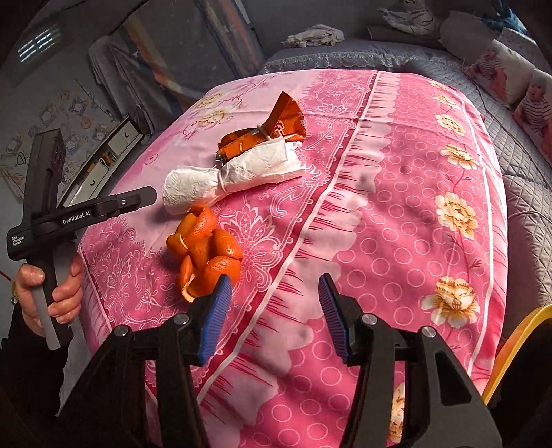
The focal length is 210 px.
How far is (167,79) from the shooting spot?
1.649 meters

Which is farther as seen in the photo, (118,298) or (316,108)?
(316,108)

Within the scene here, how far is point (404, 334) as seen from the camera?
0.068 m

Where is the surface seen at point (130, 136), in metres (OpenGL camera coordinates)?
(-2.012, 1.223, -2.259)

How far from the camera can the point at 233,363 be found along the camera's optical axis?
5.48 inches

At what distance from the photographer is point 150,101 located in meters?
1.906

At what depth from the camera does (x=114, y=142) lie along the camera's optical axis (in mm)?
2035

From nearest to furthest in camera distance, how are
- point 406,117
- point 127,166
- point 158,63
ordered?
point 406,117 → point 158,63 → point 127,166

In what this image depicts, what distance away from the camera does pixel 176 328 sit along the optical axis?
6.9cm

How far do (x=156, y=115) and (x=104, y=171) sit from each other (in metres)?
0.977

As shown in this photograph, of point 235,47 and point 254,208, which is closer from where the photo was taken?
point 254,208

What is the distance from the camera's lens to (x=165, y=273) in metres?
0.211

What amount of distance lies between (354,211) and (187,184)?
0.589 ft

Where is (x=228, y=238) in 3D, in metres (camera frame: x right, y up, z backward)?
(-0.040, -0.012, -0.176)

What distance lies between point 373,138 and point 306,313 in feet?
0.714

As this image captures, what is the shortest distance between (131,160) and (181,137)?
2.461m

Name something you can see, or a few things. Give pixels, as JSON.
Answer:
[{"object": "yellow bin", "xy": [518, 348]}]

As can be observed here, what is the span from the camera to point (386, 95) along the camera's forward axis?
275mm
